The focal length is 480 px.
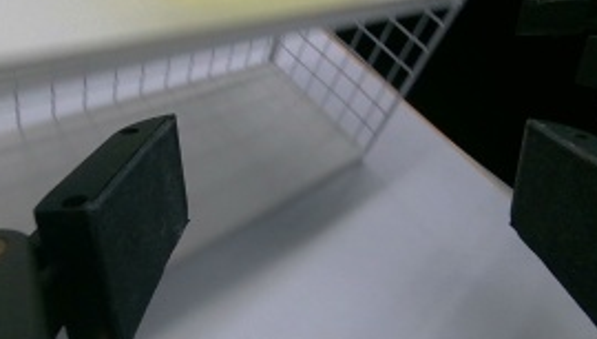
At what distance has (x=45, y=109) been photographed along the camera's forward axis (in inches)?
14.86

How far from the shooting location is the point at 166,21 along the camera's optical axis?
0.640 ft

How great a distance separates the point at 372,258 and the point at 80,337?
1.166ft

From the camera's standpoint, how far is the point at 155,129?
0.318ft

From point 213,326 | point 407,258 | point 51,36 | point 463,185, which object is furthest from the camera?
point 463,185

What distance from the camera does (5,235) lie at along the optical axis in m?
0.072

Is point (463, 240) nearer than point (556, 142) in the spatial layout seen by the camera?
No

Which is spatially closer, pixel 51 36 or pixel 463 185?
pixel 51 36

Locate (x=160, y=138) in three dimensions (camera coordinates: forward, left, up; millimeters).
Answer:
(96, 27, 6)

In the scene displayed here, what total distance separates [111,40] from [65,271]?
12.5 cm

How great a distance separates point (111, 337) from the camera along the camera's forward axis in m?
0.079

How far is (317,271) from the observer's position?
1.268ft

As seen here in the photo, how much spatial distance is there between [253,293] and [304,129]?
0.185 meters

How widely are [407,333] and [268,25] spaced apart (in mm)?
267

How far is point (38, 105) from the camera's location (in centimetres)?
37.7

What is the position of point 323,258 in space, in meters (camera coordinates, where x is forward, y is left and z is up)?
(0.398, -0.021, -0.073)

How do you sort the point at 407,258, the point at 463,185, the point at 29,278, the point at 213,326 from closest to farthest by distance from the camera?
the point at 29,278
the point at 213,326
the point at 407,258
the point at 463,185

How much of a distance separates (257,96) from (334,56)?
0.153 m

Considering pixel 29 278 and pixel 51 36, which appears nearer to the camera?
pixel 29 278

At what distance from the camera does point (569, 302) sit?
0.465 m

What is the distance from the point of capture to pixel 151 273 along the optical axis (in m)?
0.092

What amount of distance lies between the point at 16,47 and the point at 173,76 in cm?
30.5

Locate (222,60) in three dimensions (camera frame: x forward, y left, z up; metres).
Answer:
(0.505, 0.080, 0.114)
